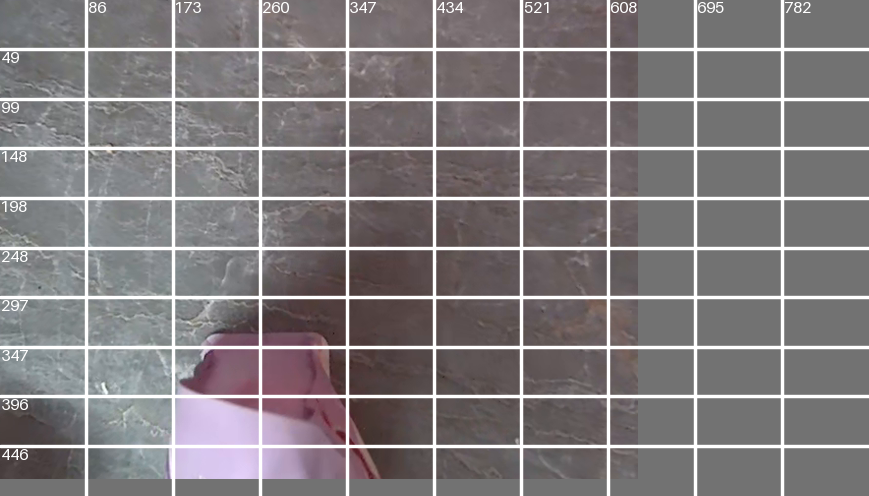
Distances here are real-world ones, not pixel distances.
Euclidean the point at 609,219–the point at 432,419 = 4.6 inches
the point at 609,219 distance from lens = 12.2 inches
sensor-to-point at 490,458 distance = 12.0 inches
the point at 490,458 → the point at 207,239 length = 6.1 inches
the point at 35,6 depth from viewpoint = 12.1 inches
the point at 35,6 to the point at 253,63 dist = 4.3 inches
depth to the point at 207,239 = 12.0 inches
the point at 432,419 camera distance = 12.0 inches
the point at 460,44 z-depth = 12.3 inches
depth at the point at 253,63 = 12.2 inches
